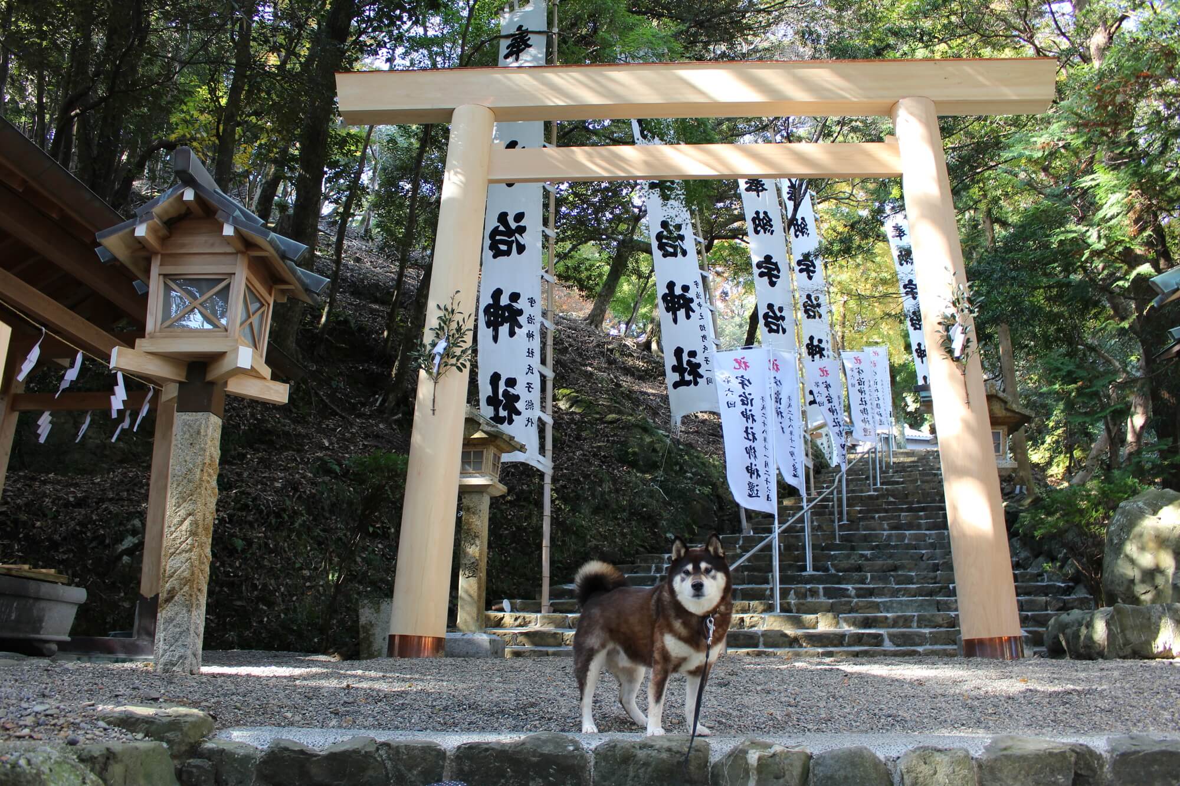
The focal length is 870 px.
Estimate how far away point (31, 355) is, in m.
6.33
